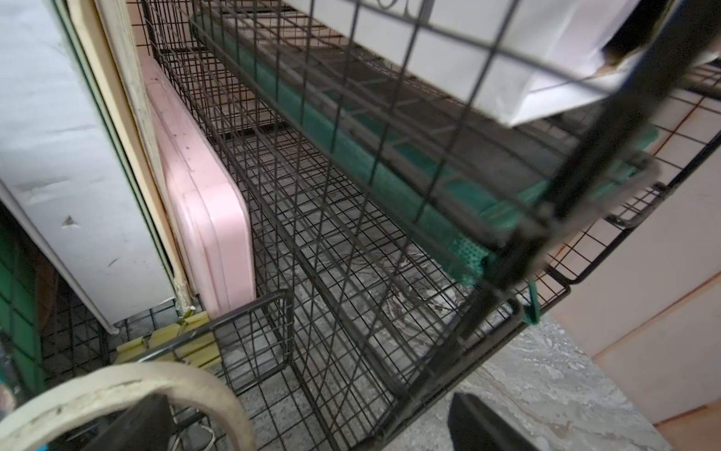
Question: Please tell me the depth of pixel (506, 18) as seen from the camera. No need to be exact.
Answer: about 75 mm

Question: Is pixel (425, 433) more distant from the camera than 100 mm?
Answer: yes

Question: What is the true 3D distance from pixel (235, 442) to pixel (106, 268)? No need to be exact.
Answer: about 98 mm

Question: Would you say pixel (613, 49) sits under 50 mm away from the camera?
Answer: no

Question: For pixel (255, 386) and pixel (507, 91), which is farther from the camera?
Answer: pixel (255, 386)

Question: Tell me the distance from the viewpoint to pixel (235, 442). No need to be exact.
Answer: about 106 mm

